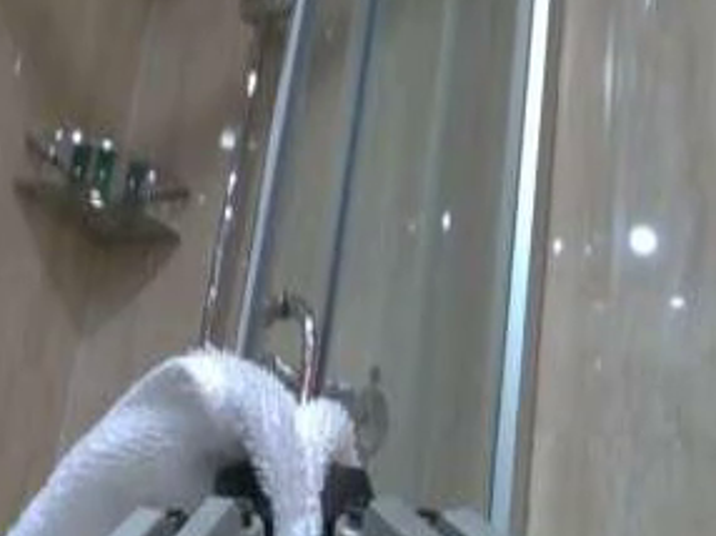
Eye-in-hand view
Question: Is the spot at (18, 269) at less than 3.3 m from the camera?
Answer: yes

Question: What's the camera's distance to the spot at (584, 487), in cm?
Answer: Maybe 94.4 cm.

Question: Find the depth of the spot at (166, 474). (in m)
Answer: About 0.202 m from the camera.

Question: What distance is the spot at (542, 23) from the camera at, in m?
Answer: About 1.092 m.

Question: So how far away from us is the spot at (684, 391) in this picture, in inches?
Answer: 36.4 in or so.

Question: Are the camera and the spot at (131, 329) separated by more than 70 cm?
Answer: yes

